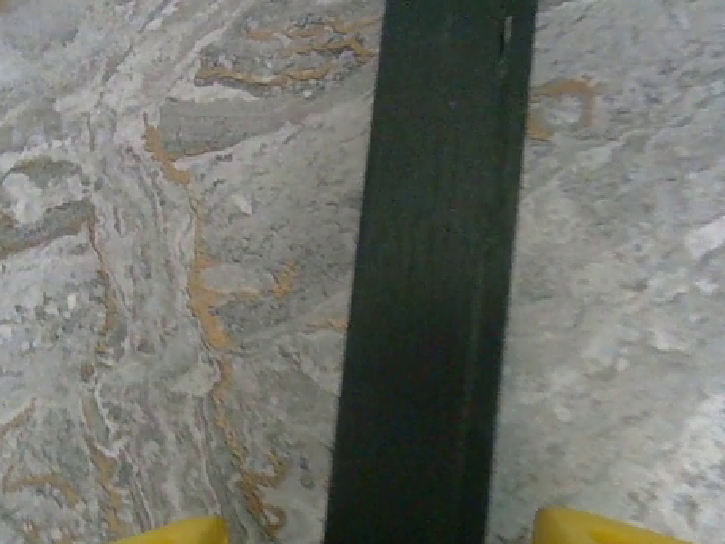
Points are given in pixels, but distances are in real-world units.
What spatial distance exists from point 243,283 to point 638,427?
7.6 cm

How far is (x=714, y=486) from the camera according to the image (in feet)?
0.34

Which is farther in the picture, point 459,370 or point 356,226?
point 356,226

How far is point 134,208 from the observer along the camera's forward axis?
0.12m

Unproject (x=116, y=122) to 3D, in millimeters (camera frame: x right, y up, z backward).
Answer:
(-48, 29, -124)

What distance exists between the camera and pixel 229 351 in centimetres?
11.5

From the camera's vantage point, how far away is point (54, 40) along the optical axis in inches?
5.03

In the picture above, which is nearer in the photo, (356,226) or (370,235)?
(370,235)

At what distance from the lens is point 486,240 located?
0.09m

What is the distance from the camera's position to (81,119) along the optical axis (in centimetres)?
12.5

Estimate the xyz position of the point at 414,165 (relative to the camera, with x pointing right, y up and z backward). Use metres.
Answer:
(0.008, 0.016, -0.096)

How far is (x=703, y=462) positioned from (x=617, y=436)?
0.59 inches

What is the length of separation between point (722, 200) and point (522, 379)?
0.05 meters

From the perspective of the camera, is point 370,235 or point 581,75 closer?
point 370,235

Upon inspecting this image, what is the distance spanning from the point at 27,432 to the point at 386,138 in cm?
8.7

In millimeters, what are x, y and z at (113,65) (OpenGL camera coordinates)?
(-49, 41, -126)

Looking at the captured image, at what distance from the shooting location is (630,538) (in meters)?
0.08

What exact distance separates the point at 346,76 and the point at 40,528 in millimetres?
103

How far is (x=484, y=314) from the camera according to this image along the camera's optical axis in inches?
3.65

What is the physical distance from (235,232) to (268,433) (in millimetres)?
38

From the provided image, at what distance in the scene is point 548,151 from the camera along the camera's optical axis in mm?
114
